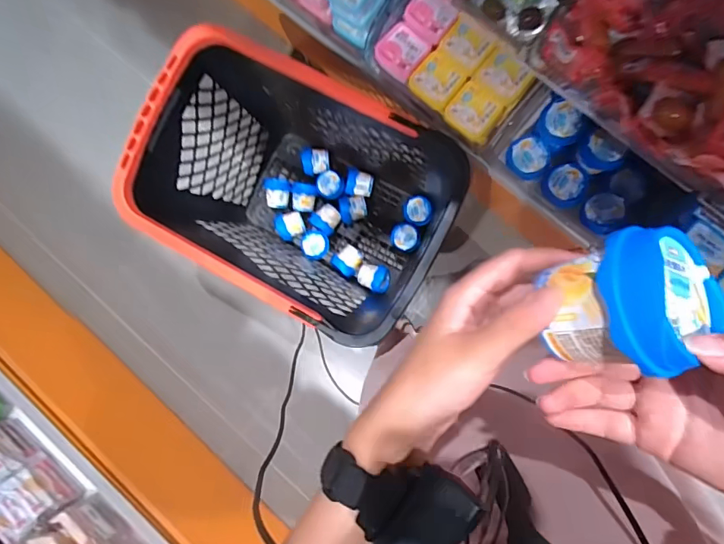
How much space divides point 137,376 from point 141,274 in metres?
0.390

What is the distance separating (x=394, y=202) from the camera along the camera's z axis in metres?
1.233

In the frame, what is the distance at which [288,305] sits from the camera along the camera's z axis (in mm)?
776

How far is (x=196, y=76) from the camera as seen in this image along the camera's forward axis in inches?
34.25

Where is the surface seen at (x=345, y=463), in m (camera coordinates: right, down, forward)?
(-0.009, 0.110, 0.266)

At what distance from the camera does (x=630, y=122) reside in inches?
18.04

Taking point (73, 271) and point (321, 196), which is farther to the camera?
point (73, 271)

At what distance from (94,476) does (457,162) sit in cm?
105.2

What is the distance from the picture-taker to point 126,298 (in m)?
1.533

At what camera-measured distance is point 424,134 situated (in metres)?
0.750

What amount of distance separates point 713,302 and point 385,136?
710 mm

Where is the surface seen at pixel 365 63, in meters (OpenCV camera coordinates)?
(0.006, -0.378, 0.836)

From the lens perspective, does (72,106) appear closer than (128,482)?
No

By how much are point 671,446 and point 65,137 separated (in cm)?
175.5

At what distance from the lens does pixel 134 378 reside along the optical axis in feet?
4.370

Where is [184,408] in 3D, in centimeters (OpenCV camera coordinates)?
(-51.0, 39.1, 132.2)

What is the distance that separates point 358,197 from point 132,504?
33.88 inches

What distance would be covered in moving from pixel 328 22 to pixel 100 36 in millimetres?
1082

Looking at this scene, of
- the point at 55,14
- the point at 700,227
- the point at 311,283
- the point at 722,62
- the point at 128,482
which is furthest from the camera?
the point at 55,14

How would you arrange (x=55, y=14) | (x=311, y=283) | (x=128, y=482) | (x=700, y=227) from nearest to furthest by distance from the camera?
(x=700, y=227) < (x=311, y=283) < (x=128, y=482) < (x=55, y=14)

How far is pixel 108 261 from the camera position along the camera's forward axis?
1512 millimetres

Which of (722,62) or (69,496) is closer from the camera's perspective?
(722,62)

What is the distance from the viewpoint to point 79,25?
1.447 m
